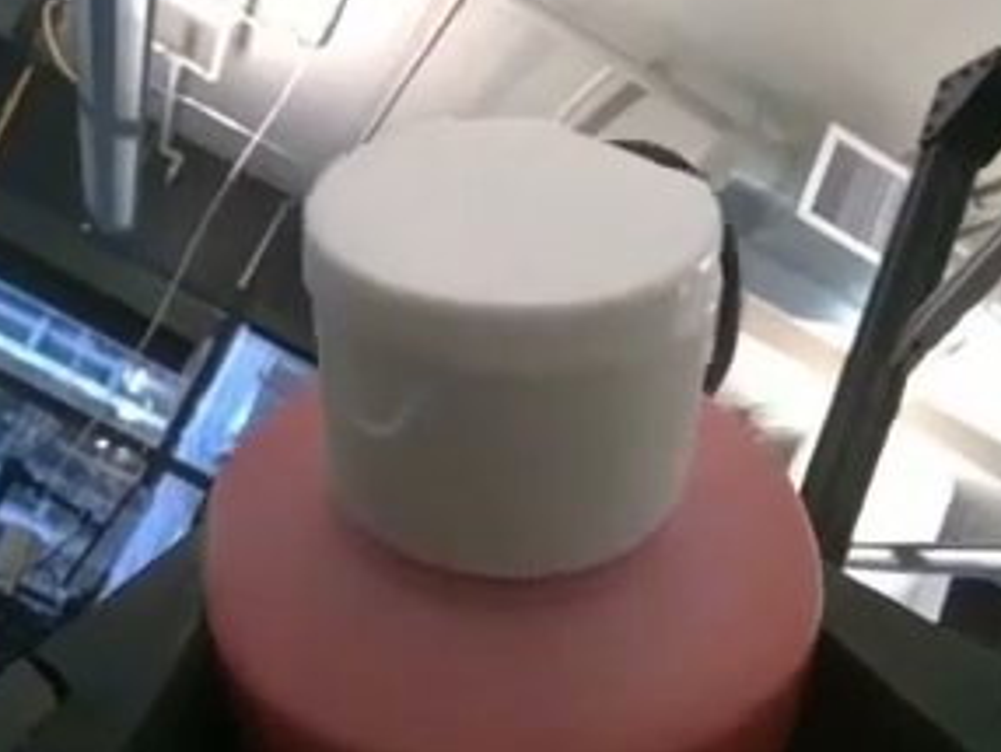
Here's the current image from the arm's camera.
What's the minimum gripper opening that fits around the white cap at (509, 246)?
I'd estimate 2.4 centimeters.
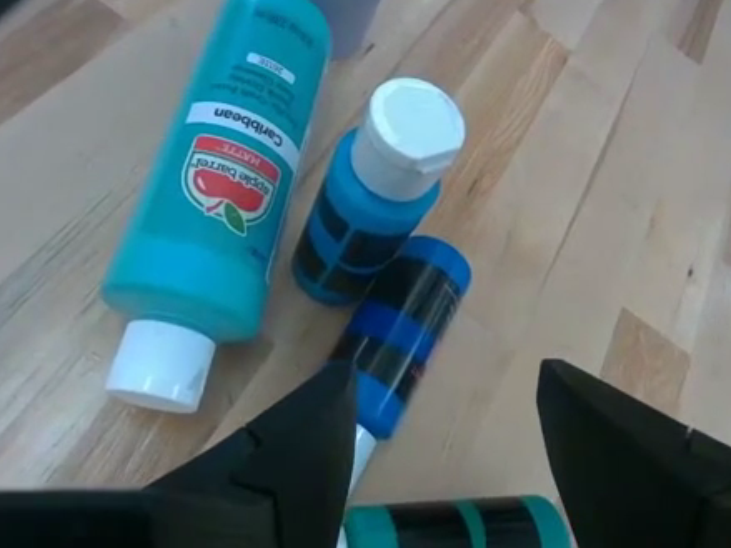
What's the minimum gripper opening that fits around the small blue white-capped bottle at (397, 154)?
I'd estimate 3.2 centimeters.
